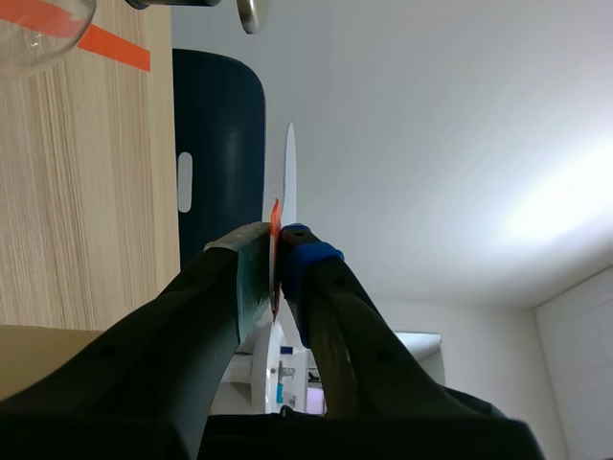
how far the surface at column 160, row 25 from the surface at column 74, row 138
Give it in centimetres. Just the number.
21.1
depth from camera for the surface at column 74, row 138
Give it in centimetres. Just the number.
28.3
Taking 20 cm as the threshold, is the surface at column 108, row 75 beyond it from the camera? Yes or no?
Yes
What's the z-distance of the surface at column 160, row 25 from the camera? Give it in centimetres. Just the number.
41.9
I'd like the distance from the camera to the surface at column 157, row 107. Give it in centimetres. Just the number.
42.6
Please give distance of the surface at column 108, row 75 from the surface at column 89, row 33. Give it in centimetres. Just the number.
3.7
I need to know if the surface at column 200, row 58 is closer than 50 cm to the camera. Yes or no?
No
